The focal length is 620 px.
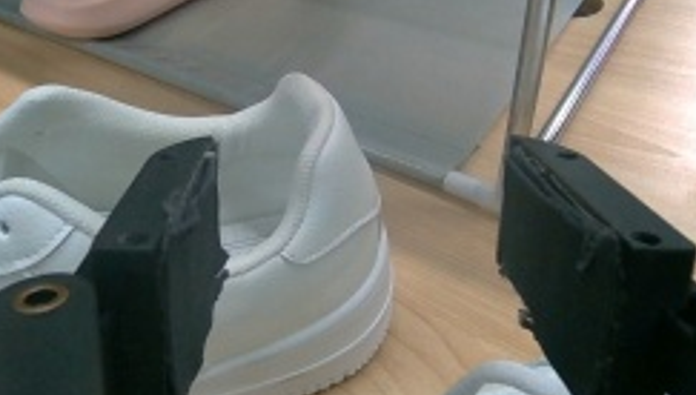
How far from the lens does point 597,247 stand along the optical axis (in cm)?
7.6

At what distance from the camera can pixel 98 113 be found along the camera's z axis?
20.3cm

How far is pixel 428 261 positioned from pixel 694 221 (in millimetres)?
120

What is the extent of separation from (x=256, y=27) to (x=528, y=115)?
0.767 feet

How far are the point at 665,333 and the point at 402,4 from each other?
387mm

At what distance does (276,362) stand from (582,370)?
0.140m

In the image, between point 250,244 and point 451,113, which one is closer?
point 250,244

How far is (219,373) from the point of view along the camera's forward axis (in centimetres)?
20.1

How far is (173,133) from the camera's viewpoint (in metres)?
0.216

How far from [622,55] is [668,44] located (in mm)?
32

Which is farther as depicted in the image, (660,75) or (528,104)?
(660,75)

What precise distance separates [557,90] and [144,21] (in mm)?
276

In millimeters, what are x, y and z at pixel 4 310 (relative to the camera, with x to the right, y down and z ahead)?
(-36, 12, 64)

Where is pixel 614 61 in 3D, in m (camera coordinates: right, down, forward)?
(0.158, -0.081, 0.375)

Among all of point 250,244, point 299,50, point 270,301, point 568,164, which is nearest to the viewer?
point 568,164

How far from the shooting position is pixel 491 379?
124 millimetres

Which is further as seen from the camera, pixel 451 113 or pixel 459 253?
pixel 451 113

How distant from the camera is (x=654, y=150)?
31.9 cm

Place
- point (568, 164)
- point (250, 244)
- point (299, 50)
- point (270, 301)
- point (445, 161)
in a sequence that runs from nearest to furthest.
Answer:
1. point (568, 164)
2. point (270, 301)
3. point (250, 244)
4. point (445, 161)
5. point (299, 50)

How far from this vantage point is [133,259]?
2.74 inches

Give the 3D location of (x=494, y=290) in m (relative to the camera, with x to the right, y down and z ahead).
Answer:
(0.059, 0.037, 0.262)

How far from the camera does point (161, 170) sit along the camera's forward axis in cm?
9.0

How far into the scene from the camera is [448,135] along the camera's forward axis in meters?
0.329
